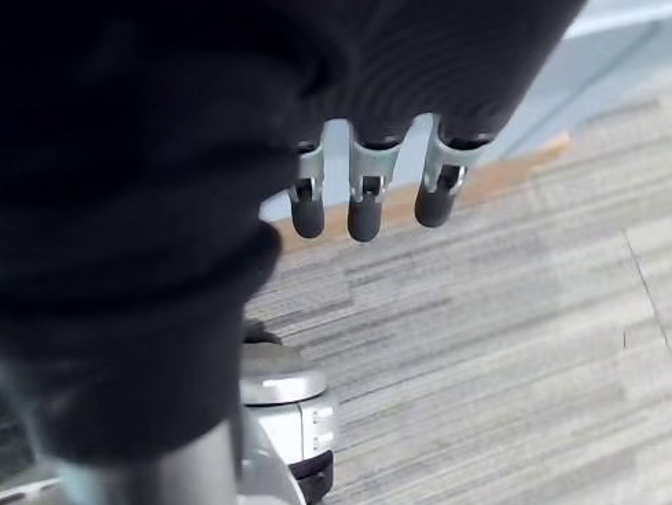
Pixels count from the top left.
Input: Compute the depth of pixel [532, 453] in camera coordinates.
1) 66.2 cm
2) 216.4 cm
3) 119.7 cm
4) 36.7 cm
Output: 1
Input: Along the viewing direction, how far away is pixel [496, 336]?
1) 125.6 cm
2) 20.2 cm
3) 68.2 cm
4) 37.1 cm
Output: 3
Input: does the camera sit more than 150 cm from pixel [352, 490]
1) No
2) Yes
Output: 1
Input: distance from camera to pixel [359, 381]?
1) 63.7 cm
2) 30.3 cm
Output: 1
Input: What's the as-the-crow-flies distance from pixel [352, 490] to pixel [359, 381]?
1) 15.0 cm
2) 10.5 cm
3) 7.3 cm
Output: 1
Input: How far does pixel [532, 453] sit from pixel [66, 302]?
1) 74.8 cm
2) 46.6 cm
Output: 1
